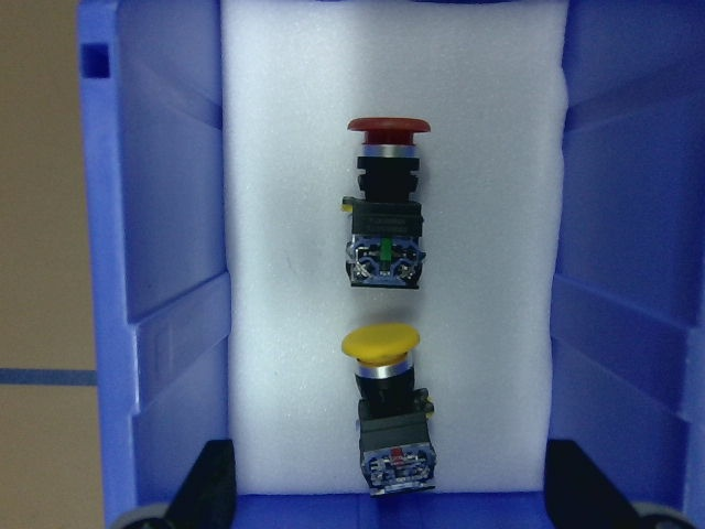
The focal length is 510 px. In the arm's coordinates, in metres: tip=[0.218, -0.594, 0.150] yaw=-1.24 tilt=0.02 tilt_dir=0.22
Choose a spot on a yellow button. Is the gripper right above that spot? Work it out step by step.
Yellow button: pixel (382, 344)
Going straight down, the gripper lands at: (382, 371)
Error right in the picture ≈ 0.000 m
Error up in the picture ≈ 0.013 m
Picture right, in the arm's axes = (cos(yaw), sin(yaw)) = (cos(-1.24), sin(-1.24)) = (0.325, -0.946)
Picture up, in the arm's axes = (-sin(yaw), cos(yaw)) = (0.946, 0.325)
Move = error right × picture right + error up × picture up = 0.000 × (0.325, -0.946) + 0.013 × (0.946, 0.325) = (0.012, 0.004) m
Goal = tip + move = (0.218, -0.594) + (0.012, 0.004) = (0.230, -0.590) m
Length of the move = √(0.012² + 0.004²) = 0.013 m
Lined up (within 0.02 m)? 0.013 < 0.02, so yes
